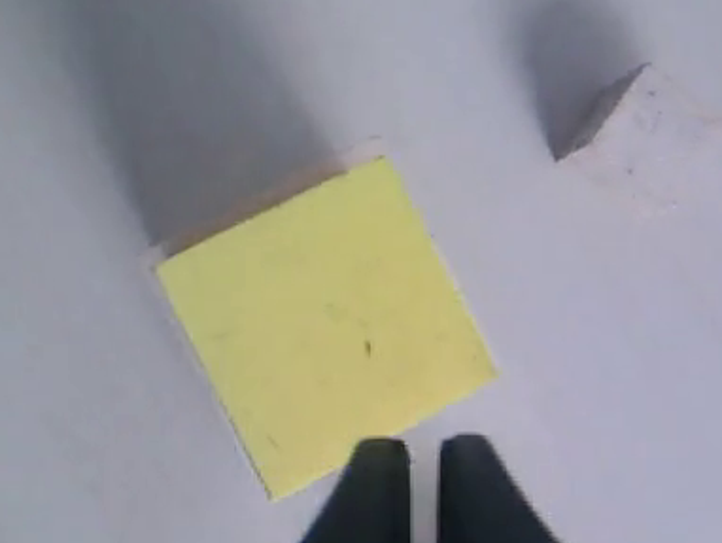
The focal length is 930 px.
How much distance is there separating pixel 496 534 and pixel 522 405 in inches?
10.92

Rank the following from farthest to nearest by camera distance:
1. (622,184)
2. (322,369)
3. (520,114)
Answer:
(520,114), (622,184), (322,369)

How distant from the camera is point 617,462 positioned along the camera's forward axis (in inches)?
14.34

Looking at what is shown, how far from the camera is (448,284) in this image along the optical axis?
0.724 feet

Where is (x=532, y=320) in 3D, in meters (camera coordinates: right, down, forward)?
(0.067, 0.019, 0.364)

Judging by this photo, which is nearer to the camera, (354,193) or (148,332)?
(354,193)

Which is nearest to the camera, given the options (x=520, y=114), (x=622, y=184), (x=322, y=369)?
(x=322, y=369)

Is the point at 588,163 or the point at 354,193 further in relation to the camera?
the point at 588,163

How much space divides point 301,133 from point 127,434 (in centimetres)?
12.8

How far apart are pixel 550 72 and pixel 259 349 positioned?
0.210 metres

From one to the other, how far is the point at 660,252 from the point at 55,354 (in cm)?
23.6

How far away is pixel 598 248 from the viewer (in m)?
0.369

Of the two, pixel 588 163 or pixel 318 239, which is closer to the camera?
pixel 318 239

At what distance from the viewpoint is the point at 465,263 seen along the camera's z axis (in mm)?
363

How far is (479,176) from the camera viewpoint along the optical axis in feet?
1.199

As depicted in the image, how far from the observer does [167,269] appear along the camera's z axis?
0.214 metres

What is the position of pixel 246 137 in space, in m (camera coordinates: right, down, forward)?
(-0.043, -0.051, 0.356)

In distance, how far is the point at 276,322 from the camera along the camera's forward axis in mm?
215

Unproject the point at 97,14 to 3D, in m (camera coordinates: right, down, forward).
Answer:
(-0.098, -0.096, 0.354)

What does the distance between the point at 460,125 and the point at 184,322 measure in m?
0.185

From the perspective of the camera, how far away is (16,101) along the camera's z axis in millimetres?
349

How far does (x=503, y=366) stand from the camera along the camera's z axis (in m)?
0.362

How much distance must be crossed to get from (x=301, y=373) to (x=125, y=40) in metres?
0.193
